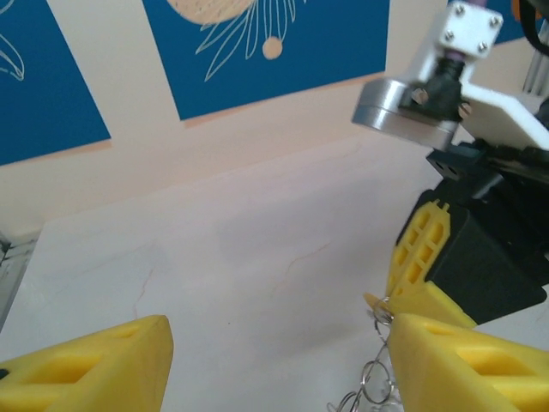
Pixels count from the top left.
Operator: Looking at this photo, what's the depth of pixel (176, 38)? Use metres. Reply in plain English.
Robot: The camera is separated from pixel (176, 38) by 0.537 metres.
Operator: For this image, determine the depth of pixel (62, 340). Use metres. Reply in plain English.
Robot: The range from the camera to pixel (62, 340) is 0.425 metres.
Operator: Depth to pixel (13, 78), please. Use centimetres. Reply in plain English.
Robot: The distance from the camera to pixel (13, 78) is 50.1 centimetres.
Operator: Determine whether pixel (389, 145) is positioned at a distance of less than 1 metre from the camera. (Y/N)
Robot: Y
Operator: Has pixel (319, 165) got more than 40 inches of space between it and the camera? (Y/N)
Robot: N
